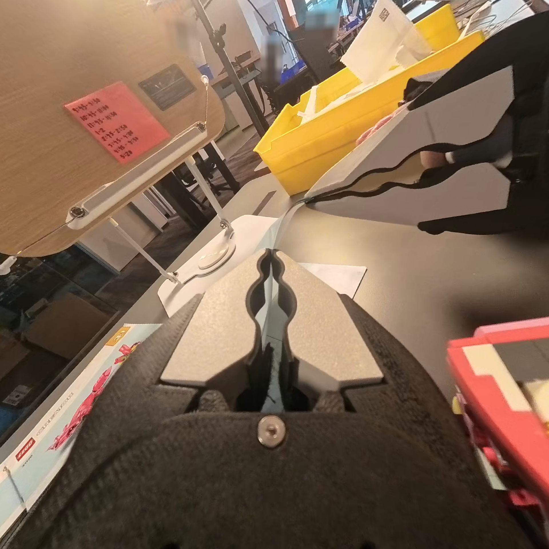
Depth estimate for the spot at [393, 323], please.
It's about 16.8 centimetres away.
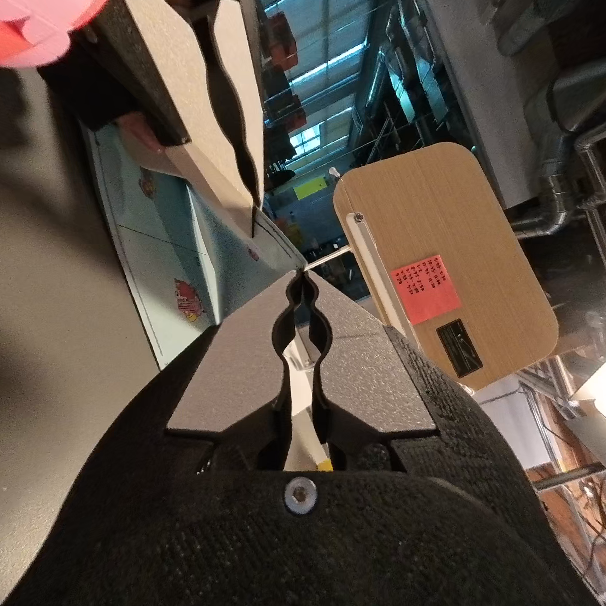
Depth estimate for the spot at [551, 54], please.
It's about 229.5 centimetres away.
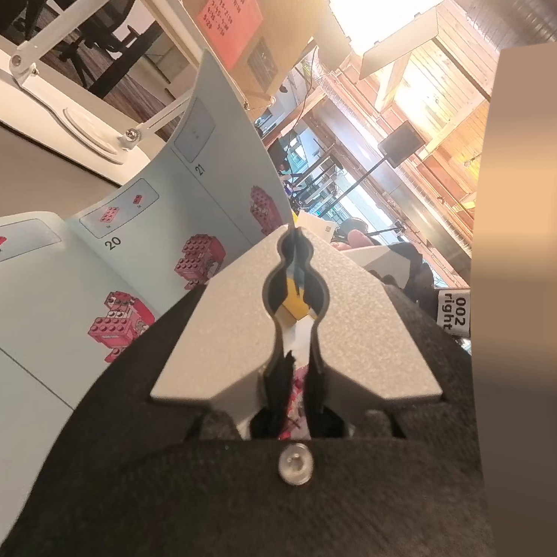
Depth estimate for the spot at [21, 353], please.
It's about 13.8 centimetres away.
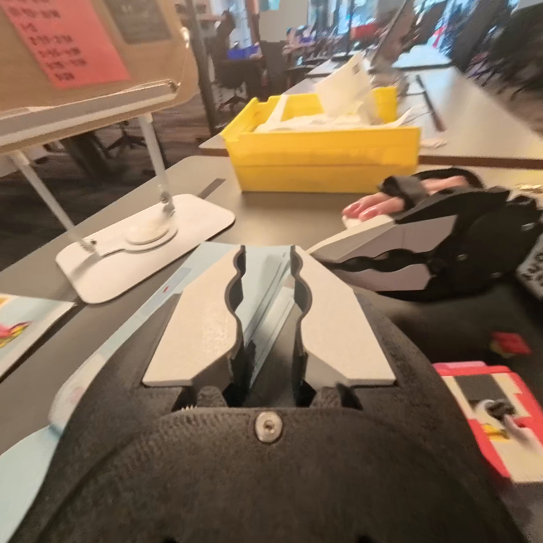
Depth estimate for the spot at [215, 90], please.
It's about 377.3 centimetres away.
